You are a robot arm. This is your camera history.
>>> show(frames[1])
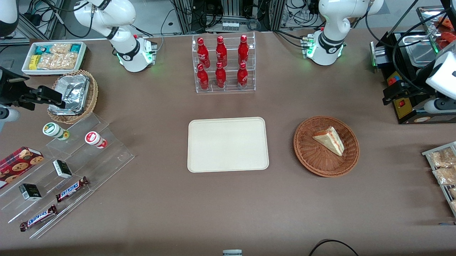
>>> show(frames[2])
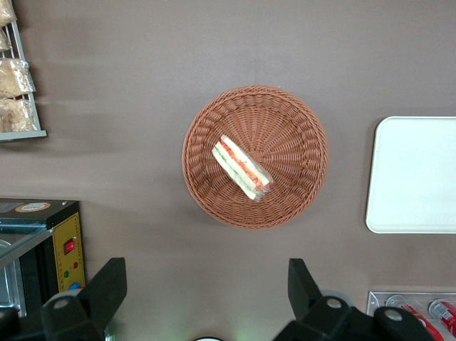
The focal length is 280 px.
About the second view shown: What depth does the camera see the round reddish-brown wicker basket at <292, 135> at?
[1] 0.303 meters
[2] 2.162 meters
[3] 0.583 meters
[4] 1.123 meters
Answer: [3] 0.583 meters
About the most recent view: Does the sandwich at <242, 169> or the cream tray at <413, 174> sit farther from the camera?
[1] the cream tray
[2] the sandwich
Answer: [1] the cream tray
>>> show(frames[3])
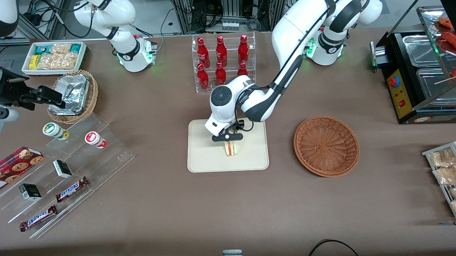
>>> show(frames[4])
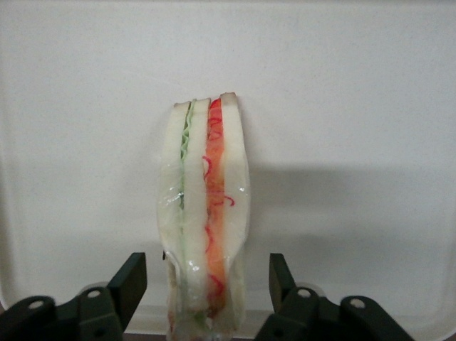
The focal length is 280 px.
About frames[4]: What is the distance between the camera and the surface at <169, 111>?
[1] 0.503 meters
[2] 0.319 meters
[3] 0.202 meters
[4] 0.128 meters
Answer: [3] 0.202 meters
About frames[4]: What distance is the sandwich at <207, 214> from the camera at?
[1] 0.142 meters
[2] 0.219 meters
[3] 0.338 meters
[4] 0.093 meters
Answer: [1] 0.142 meters
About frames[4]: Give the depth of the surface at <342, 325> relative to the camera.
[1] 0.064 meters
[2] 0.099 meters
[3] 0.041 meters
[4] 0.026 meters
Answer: [2] 0.099 meters
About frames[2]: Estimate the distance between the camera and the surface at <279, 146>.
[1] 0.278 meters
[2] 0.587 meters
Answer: [2] 0.587 meters
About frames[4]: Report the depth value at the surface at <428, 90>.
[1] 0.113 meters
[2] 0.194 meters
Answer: [2] 0.194 meters
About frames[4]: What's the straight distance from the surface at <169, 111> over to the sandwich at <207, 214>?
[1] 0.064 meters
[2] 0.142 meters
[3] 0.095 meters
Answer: [3] 0.095 meters
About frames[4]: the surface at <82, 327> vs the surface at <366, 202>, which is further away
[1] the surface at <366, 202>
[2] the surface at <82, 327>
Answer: [1] the surface at <366, 202>
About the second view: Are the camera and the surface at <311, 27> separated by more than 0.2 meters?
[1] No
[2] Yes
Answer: [2] Yes
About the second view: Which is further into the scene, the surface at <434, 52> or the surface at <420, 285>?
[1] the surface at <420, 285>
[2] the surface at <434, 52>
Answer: [1] the surface at <420, 285>
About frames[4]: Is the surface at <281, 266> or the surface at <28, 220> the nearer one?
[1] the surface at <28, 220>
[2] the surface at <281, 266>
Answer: [2] the surface at <281, 266>
